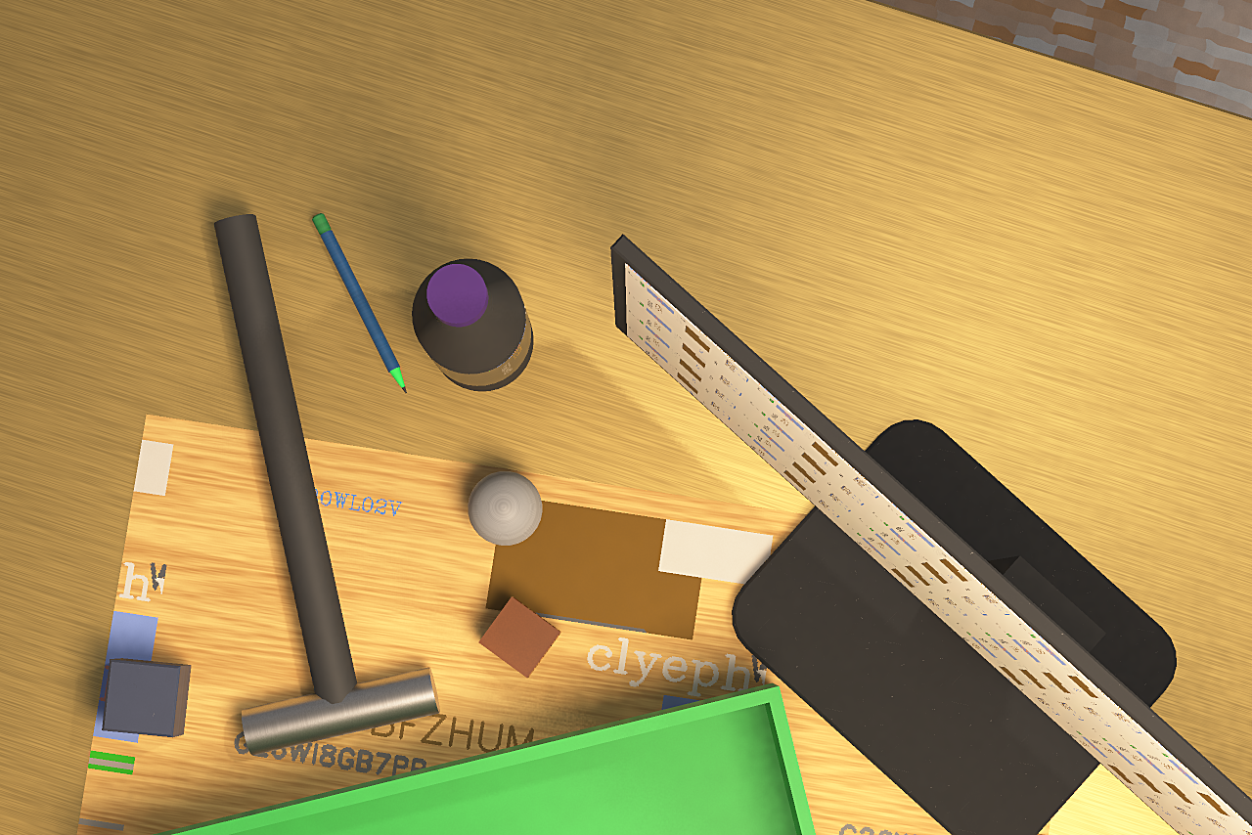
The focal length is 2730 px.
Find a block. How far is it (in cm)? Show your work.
Position in the image: (519, 637)
Opposite edges: (495, 619), (544, 654)
Apparent size = √((544 − 495)² + (654 − 619)²) = 60 px
Real size ≈ 3.5 cm
Distance from the camera = focal length × real size ÷ apparent size = 2730 × 3.5 ÷ 60 = 159.2 cm
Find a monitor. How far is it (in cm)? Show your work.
Position in the image: (897, 643)
Opposite edges: (794, 692), (990, 474)
Apparent size = √((990 − 794)² + (692 − 474)²) = 293 px
Real size ≈ 16.9 cm
Distance from the camera = focal length × real size ÷ apparent size = 2730 × 16.9 ÷ 293 = 157.5 cm
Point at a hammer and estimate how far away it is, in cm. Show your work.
Position in the image: (301, 532)
Opposite edges: (228, 217), (345, 733)
Apparent size = √((345 − 228)² + (733 − 217)²) = 529 px
Real size ≈ 30.4 cm
Distance from the camera = focal length × real size ÷ apparent size = 2730 × 30.4 ÷ 529 = 156.9 cm
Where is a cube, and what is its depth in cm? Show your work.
Position in the image: (146, 697)
Opposite edges: (106, 693), (187, 701)
Apparent size = √((187 − 106)² + (701 − 693)²) = 81 px
Real size ≈ 4.5 cm
Distance from the camera = focal length × real size ÷ apparent size = 2730 × 4.5 ÷ 81 = 151.7 cm
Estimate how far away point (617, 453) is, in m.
1.59
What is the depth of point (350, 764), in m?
1.58
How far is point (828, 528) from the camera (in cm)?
157.7
